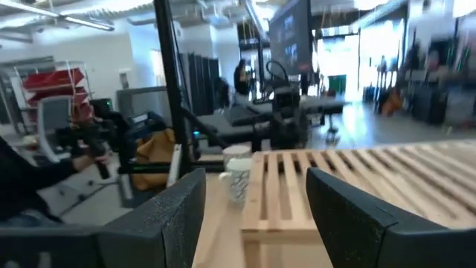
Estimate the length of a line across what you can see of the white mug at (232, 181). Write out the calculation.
Real span ≈ 10.8 cm
Opposite edges: (229, 197), (238, 159)
Span in the image = √((238 − 229)² + (197 − 159)²) = 39 px
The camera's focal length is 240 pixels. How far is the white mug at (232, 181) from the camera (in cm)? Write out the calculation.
Depth = focal length × real span / span in the image = 240 × 10.8 / 39 = 66.5 cm
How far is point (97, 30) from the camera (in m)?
4.259
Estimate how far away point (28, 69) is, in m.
3.513
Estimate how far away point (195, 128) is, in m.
0.877
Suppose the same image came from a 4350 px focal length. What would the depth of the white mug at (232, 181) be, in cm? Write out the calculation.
Depth = focal length × real span / span in the image = 4350 × 10.8 / 39 = 1204.6 cm
